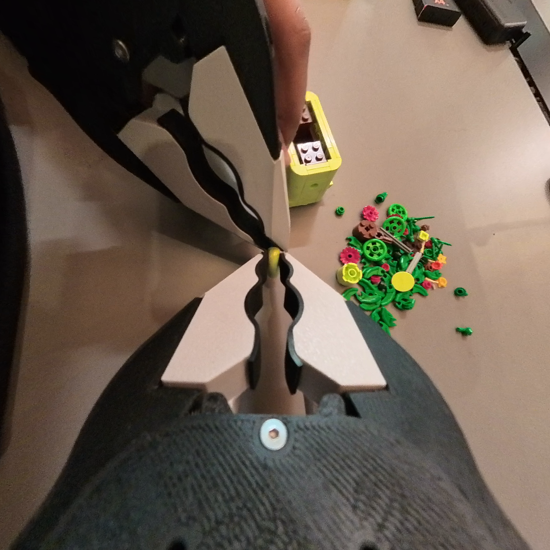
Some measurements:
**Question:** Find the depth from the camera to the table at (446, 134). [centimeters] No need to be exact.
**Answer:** 25

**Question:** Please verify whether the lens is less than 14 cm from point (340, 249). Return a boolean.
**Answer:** False

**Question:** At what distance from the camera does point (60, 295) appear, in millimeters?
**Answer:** 140

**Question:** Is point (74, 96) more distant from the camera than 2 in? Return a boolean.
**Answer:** True

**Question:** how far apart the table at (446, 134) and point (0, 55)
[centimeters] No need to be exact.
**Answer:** 40

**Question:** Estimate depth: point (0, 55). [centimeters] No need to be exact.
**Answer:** 17

